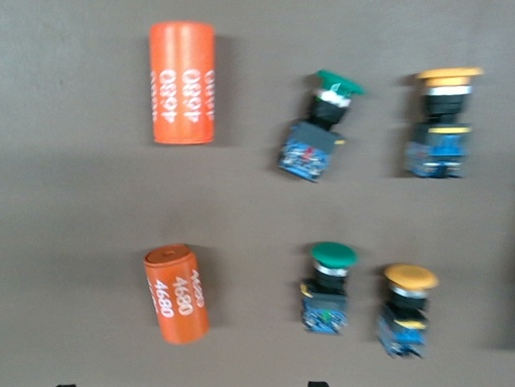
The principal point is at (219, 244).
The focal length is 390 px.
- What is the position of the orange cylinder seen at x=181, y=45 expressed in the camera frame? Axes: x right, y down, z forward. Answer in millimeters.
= (-26, -137, 266)
